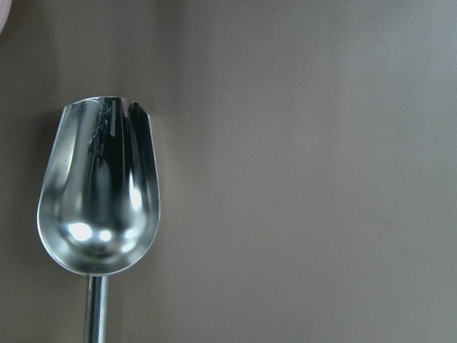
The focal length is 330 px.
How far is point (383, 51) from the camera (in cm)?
30.2
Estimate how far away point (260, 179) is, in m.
0.314
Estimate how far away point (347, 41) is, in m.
0.298
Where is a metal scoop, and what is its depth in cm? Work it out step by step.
Pixel: (101, 194)
Edges: (37, 219), (159, 219)
Apparent size = 159 − 37 = 122 px
Physical size ≈ 9.6 cm
Distance from the camera = focal length × physical size / apparent size = 330 × 9.6 / 122 = 26.0 cm
